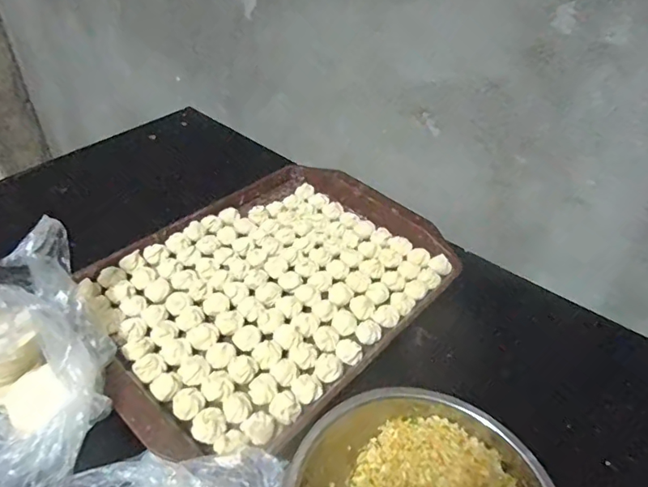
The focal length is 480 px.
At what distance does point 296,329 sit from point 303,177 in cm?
28.2

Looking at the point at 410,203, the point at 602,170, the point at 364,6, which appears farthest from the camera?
the point at 410,203

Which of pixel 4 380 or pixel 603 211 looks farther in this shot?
pixel 603 211

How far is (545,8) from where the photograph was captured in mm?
440

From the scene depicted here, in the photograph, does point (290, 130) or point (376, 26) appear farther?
point (290, 130)

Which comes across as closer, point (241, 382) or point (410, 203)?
point (241, 382)

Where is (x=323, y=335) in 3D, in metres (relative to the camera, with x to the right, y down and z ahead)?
(-0.001, 0.095, 0.506)

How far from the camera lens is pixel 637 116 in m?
0.441

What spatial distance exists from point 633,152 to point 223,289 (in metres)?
0.436

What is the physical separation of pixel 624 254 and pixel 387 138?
30.5 cm

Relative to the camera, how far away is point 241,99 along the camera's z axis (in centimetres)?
77.5

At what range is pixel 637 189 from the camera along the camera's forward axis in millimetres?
472

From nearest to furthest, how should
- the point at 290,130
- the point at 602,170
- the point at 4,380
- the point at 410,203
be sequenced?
the point at 4,380 → the point at 602,170 → the point at 410,203 → the point at 290,130

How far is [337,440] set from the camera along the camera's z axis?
382 mm

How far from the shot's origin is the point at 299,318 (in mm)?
517

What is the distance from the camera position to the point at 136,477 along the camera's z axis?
366 millimetres

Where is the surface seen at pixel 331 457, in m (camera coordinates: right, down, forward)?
(0.006, 0.169, 0.387)

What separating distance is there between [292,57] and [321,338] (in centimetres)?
39.5

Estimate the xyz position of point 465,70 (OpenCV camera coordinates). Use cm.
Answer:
(15.4, -18.8, 52.3)

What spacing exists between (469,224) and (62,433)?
481mm

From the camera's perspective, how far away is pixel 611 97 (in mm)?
447

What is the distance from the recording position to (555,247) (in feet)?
1.824

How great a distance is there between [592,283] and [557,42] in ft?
0.888
